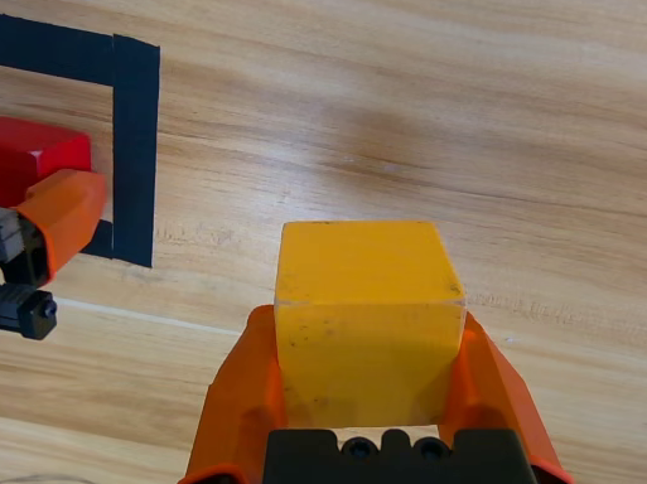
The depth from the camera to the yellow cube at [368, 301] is 109 millimetres.
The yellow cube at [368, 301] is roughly 44 millimetres across.
